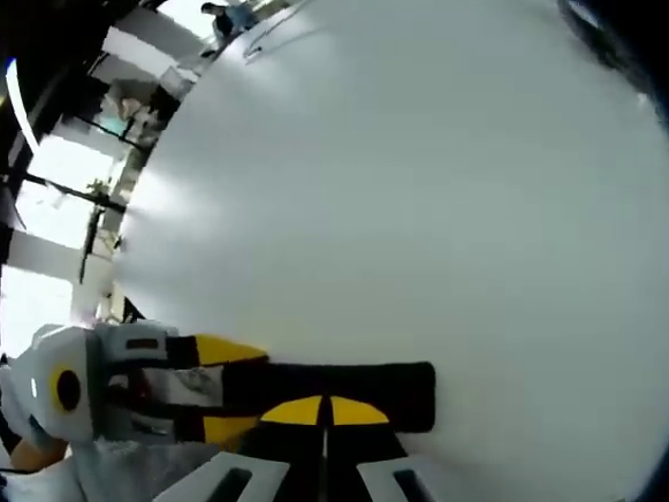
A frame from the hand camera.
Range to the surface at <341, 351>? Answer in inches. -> 5.3
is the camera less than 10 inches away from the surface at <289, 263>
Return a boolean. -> True
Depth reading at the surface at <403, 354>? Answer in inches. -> 4.7
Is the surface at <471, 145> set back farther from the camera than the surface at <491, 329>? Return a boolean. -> True
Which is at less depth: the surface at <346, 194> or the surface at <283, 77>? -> surface at <346, 194>
